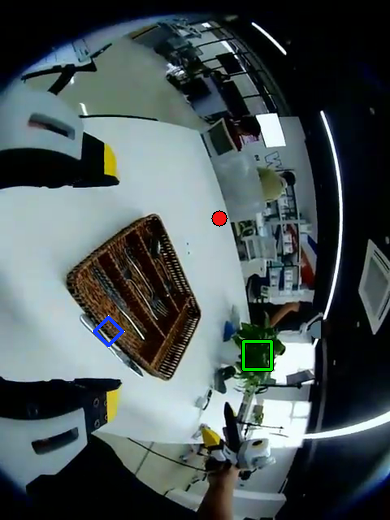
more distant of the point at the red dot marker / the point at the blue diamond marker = point at the red dot marker
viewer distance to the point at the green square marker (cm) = 68
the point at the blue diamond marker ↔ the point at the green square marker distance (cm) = 66
